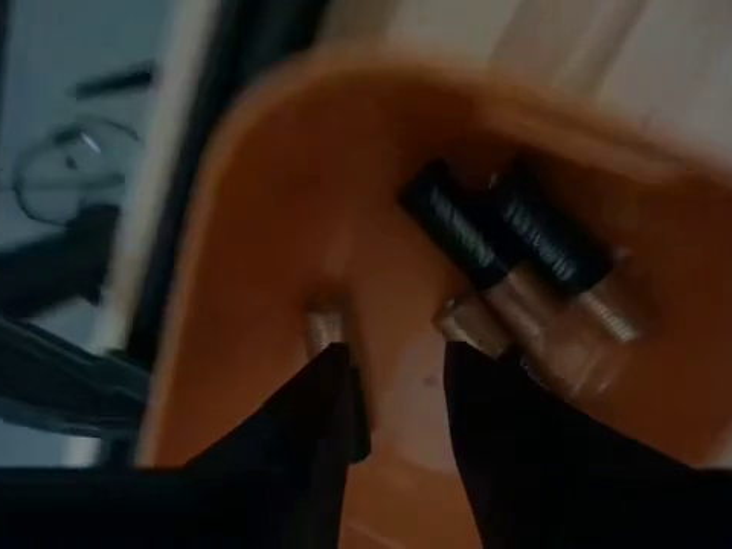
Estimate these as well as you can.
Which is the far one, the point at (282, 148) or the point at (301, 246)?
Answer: The point at (301, 246)
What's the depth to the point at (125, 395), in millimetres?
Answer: 141 mm
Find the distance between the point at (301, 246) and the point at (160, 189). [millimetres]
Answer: 49 mm
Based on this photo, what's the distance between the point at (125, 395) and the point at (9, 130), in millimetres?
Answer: 1308 mm
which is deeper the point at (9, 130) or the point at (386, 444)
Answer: The point at (9, 130)
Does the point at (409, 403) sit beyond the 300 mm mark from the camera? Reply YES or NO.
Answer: NO
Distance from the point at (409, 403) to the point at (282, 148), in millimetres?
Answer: 91 mm
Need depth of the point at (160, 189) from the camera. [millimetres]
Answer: 138 mm
